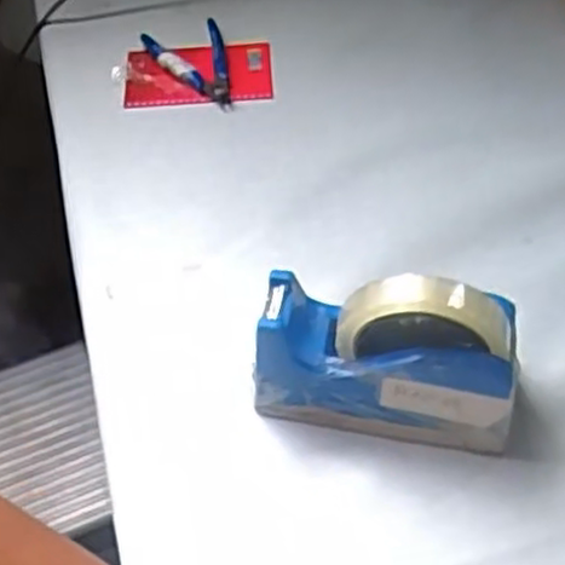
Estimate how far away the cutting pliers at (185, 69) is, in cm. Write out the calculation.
Edge pixels: (208, 18), (228, 108)
Physical size across the view: about 8.2 cm
Size in the image = sqrt((228 - 208)^2 + (108 - 18)^2) = 92 px
Focal length: about 840 px
Distance from the camera = focal length * physical size / size in the image = 840 * 8.2 / 92 = 74.9 cm
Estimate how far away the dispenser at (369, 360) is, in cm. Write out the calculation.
Edge pixels: (255, 332), (517, 374)
Physical size across the view: about 15.8 cm
Size in the image = sqrt((517 - 255)^2 + (374 - 332)^2) = 265 px
Distance from the camera = focal length * physical size / size in the image = 840 * 15.8 / 265 = 50.1 cm
